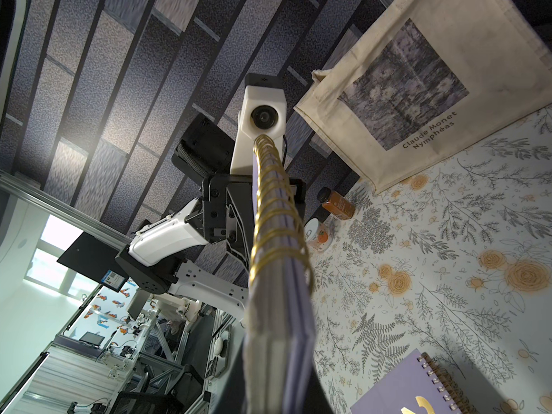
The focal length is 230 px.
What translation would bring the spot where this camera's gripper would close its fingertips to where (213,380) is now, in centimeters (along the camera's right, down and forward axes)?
(-23.4, 55.4, 76.0)

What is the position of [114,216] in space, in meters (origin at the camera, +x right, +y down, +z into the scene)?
(-0.555, 0.030, 0.773)

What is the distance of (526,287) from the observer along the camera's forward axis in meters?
0.297

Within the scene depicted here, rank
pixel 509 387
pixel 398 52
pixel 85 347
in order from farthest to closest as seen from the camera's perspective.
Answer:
pixel 85 347 > pixel 398 52 > pixel 509 387

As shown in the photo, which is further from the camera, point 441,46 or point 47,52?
point 47,52

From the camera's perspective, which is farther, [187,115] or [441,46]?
[187,115]

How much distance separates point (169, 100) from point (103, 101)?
0.592 ft

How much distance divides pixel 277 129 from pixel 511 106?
18.84 inches

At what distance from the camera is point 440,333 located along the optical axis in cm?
34.7

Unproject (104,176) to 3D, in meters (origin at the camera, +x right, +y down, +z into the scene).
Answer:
(-0.544, -0.089, 0.714)

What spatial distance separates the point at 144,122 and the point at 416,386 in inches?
31.43

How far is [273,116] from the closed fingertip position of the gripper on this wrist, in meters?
0.146

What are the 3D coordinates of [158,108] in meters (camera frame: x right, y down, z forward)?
(-0.335, -0.262, 0.650)

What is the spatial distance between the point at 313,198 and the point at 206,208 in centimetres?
62.6

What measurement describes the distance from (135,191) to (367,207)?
0.716 metres

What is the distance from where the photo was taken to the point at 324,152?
75.6 cm

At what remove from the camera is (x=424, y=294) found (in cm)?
39.5

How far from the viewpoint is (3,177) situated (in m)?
0.672

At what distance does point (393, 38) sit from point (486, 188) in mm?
287

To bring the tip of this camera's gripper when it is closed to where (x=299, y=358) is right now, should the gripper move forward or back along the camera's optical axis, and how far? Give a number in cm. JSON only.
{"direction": "back", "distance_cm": 4.5}

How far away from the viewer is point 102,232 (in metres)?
0.767

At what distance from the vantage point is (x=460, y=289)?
1.164 feet

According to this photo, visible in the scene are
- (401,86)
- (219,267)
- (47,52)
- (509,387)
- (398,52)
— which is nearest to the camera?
(509,387)

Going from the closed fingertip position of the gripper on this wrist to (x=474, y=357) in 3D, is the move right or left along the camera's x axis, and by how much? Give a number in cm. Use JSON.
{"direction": "right", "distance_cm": 25.6}

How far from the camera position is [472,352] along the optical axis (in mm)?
307

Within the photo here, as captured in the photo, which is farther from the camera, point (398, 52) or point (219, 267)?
point (219, 267)

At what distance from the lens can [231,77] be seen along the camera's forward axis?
640 mm
